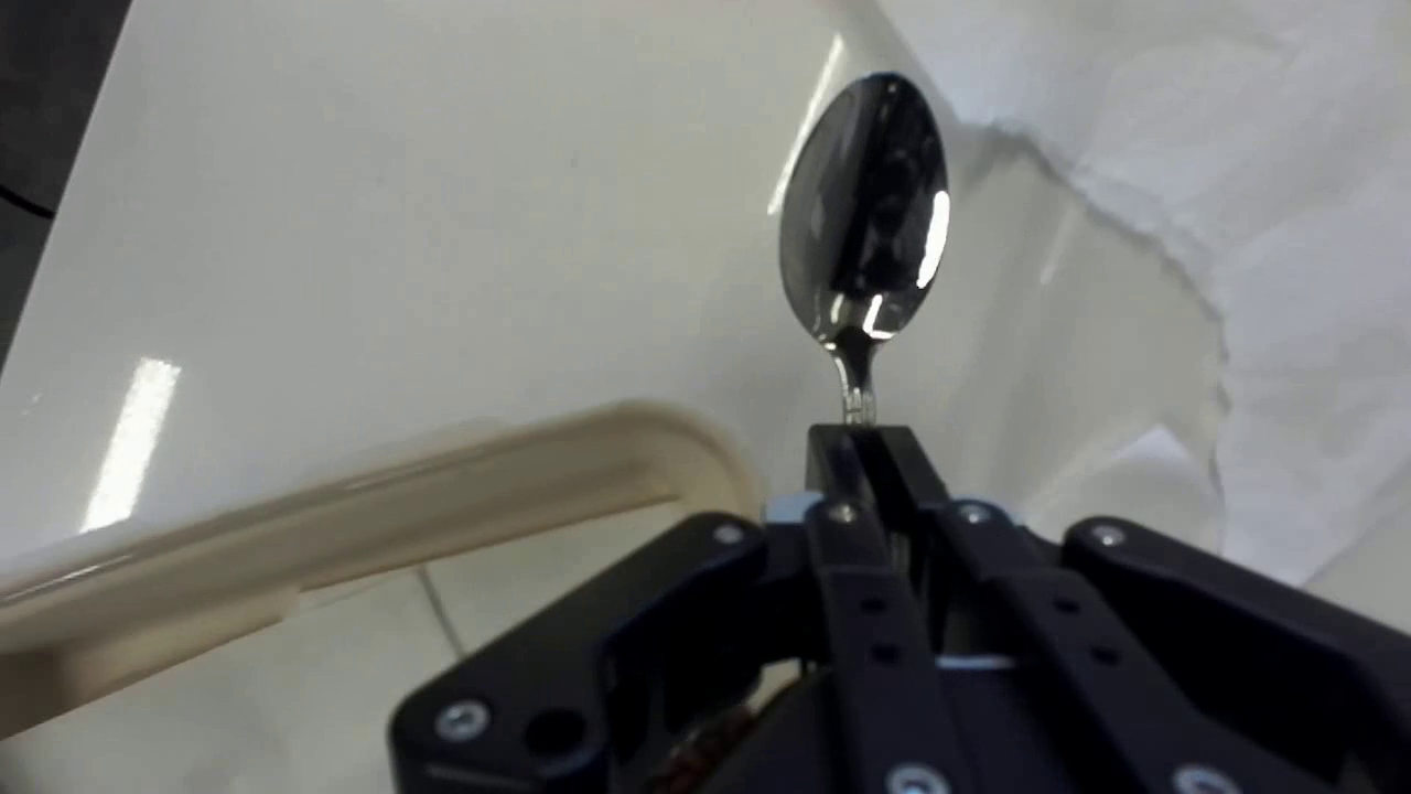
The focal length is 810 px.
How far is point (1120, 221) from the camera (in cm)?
24.8
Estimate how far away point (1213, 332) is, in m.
0.253
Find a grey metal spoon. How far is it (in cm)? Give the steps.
Pixel: (863, 210)
Opposite edges: (827, 349), (905, 78)
Apparent size = √((905 − 827)² + (349 − 78)²) = 282 px
Real size ≈ 5.5 cm
Depth = focal length × real size / apparent size = 810 × 5.5 / 282 = 15.8 cm
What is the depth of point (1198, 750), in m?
0.072
